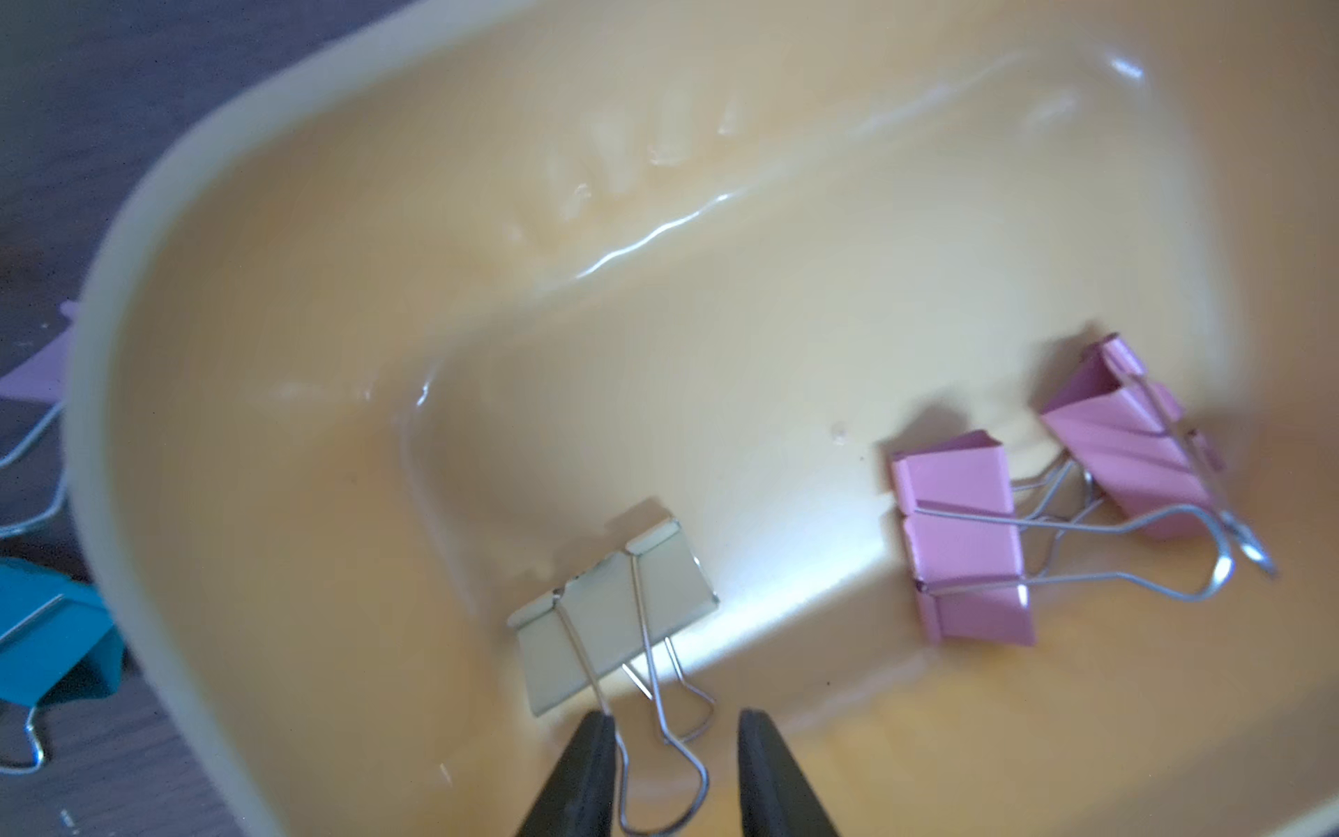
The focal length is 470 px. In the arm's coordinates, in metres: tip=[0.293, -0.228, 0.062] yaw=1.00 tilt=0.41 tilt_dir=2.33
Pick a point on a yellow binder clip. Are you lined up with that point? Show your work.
Yellow binder clip: pixel (616, 616)
Going straight down, the gripper lands at: (659, 649)
Gap right in the picture ≈ -0.012 m
Gap up in the picture ≈ 0.007 m
Picture right, in the arm's axes = (cos(yaw), sin(yaw)) = (cos(1.00), sin(1.00)) = (0.540, 0.841)
Picture up, in the arm's axes = (-sin(yaw), cos(yaw)) = (-0.841, 0.540)
Move = gap right × picture right + gap up × picture up = -0.012 × (0.540, 0.841) + 0.007 × (-0.841, 0.540) = (-0.012, -0.006) m
Goal = tip + move = (0.293, -0.228) + (-0.012, -0.006) = (0.281, -0.234) m
Length of the move = √((-0.012)² + (-0.006)²) = 0.013 m
Lined up (within 0.02 m)? 0.013 < 0.02, so yes
